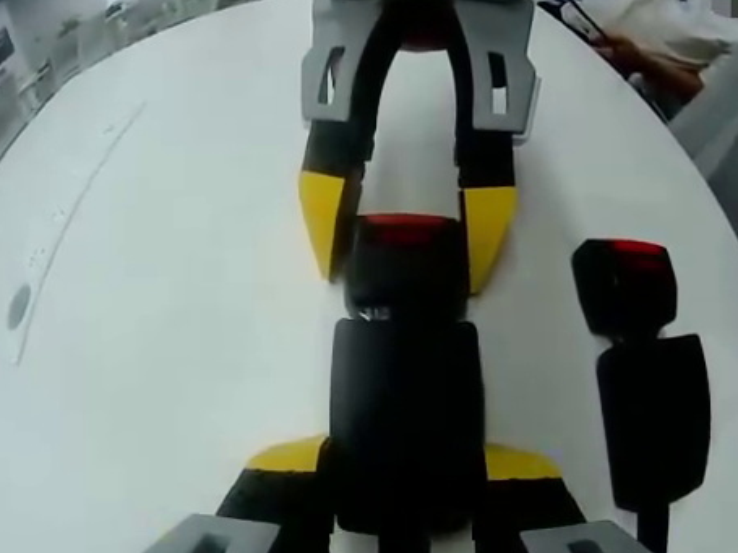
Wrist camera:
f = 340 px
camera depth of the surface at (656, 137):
225 mm.
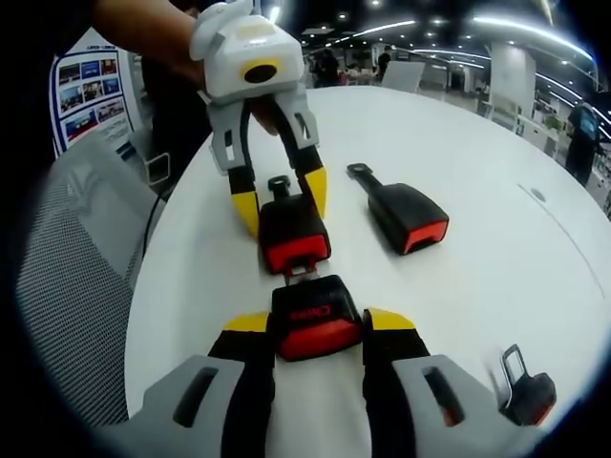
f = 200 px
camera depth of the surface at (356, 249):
173 mm.
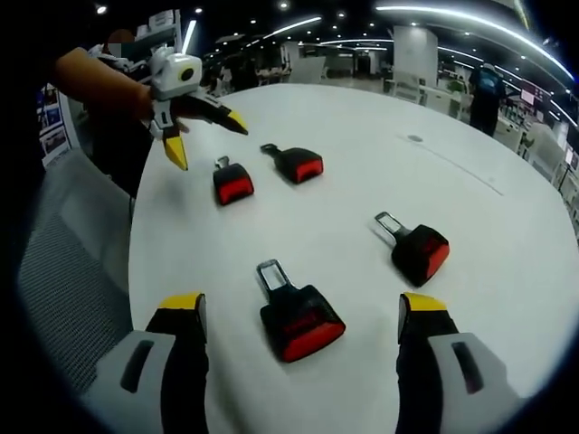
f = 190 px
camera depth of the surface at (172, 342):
56 mm.
